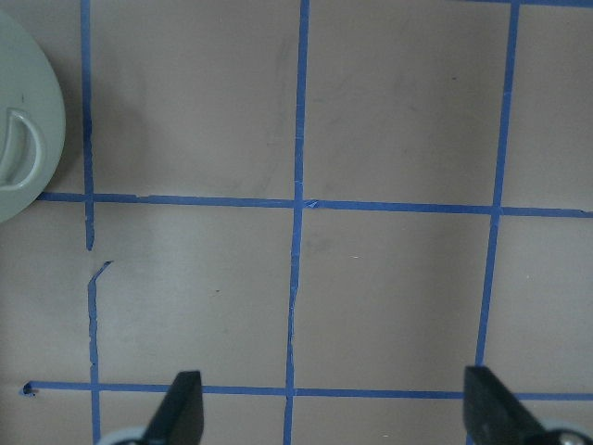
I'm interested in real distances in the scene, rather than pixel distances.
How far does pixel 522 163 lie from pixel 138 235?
463 mm

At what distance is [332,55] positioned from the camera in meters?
0.483

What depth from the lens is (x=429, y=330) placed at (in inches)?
21.20

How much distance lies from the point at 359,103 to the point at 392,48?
2.72 inches

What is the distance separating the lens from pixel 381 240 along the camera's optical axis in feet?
1.704

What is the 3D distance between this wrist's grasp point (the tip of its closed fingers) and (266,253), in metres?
0.363

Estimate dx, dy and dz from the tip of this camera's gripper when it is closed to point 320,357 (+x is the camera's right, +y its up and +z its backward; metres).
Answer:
(0.016, -0.110, -0.380)

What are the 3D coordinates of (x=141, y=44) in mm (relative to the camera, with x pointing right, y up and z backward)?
(-174, 200, -479)

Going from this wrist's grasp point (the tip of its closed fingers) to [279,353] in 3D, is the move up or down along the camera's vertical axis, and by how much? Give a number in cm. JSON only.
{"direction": "down", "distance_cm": 10.4}

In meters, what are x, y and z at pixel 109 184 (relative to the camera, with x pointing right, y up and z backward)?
(-0.219, 0.046, -0.502)

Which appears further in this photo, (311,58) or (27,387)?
(27,387)

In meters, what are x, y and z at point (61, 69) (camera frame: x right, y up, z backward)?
(-0.265, 0.174, -0.480)

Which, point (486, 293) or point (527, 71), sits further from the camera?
point (486, 293)

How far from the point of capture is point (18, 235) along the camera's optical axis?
1.665ft

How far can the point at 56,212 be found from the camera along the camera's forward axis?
0.505 m

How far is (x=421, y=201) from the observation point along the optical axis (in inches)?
20.19

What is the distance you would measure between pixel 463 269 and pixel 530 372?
16.6cm

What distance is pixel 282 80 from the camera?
1.601 ft

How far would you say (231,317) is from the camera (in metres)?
0.530

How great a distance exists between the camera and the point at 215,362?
53.8 cm

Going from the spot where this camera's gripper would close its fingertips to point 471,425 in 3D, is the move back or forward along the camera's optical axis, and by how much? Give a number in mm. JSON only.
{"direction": "back", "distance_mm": 21}

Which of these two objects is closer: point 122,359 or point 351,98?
point 351,98

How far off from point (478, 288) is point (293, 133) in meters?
0.296

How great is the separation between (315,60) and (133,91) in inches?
8.19

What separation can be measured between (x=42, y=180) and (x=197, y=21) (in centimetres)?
23.7
